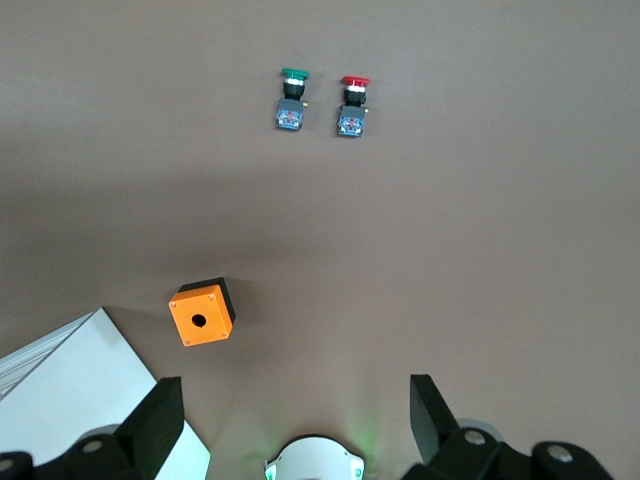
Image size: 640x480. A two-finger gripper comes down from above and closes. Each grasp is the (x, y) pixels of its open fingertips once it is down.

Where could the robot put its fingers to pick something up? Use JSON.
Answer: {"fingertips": [[273, 96], [312, 103]]}

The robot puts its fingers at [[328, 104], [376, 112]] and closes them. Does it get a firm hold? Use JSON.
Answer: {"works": true}

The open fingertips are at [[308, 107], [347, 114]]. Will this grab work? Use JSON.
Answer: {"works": false, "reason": "finger_hits_object"}

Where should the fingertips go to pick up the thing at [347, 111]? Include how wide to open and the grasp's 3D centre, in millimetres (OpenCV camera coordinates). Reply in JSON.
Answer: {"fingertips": [[333, 105], [372, 109]], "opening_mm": 56, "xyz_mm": [43, -190, 546]}

